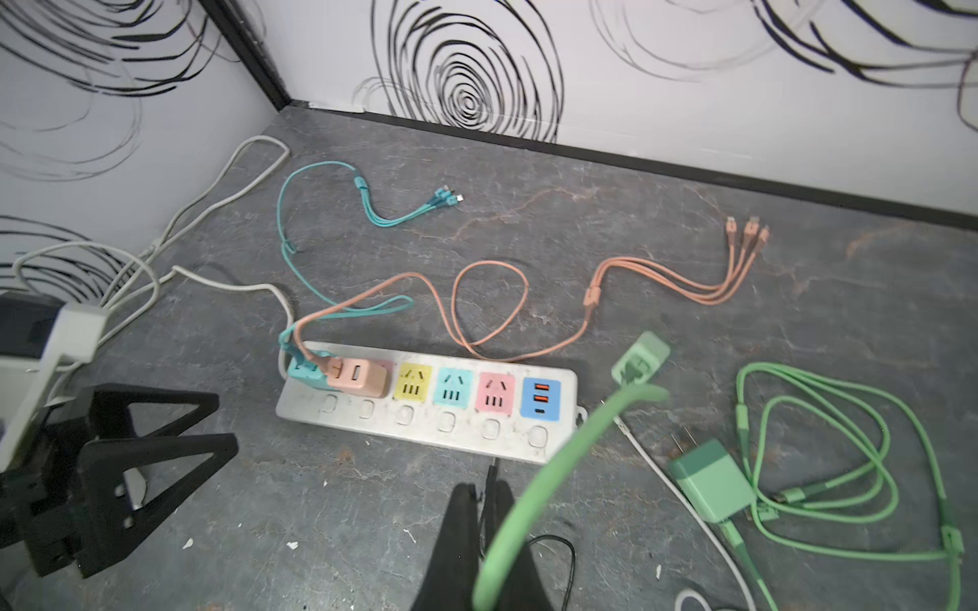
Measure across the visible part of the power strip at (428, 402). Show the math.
Physical size ~ 29.8 cm
Edge pixels: (284, 386), (576, 419)
Apparent size = sqrt((576 - 284)**2 + (419 - 386)**2) = 294 px
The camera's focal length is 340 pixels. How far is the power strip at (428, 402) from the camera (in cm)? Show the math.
Depth = focal length * physical size / apparent size = 340 * 29.8 / 294 = 34.5 cm
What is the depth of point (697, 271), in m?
0.366
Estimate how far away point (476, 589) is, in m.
0.063
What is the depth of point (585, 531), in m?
0.286
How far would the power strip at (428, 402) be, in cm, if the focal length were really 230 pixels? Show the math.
Depth = focal length * physical size / apparent size = 230 * 29.8 / 294 = 23.3 cm
